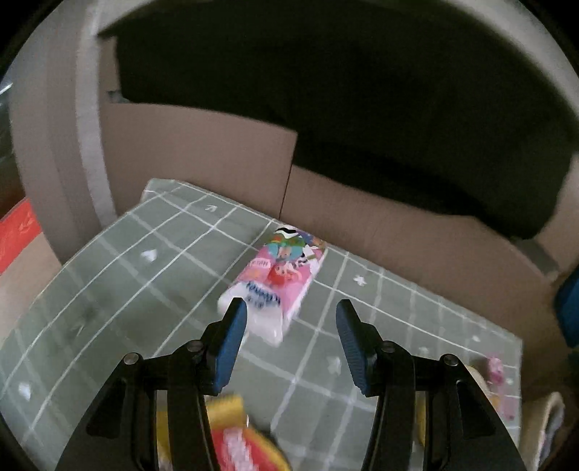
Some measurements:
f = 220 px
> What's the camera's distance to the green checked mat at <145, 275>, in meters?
About 0.165 m.
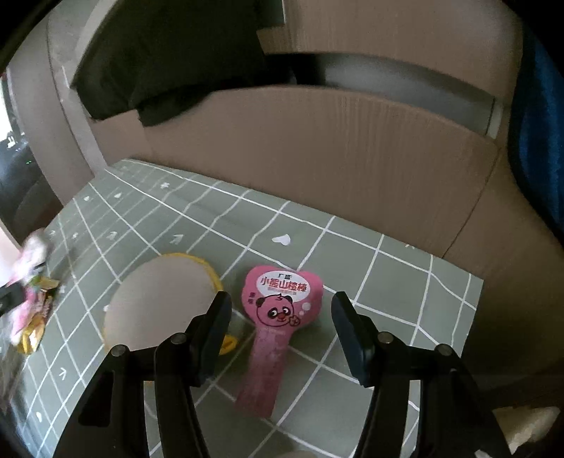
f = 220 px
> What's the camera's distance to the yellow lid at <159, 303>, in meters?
About 0.133 m.
